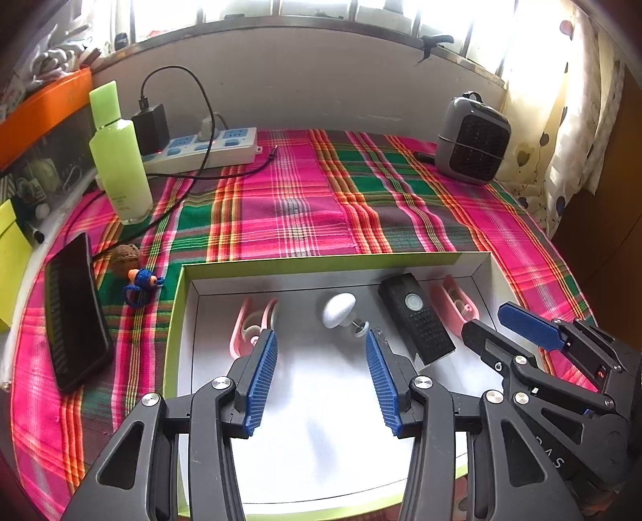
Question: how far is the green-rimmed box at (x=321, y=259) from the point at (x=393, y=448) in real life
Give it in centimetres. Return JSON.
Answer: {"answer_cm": 12.8}

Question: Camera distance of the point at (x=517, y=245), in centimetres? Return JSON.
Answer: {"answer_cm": 25.1}

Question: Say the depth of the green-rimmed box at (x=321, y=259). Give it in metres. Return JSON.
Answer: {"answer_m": 0.155}

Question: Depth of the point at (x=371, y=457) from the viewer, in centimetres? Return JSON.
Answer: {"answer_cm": 11.3}

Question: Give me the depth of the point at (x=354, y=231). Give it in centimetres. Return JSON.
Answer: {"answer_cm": 22.3}

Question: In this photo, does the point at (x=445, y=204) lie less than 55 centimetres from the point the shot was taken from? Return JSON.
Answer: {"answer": true}

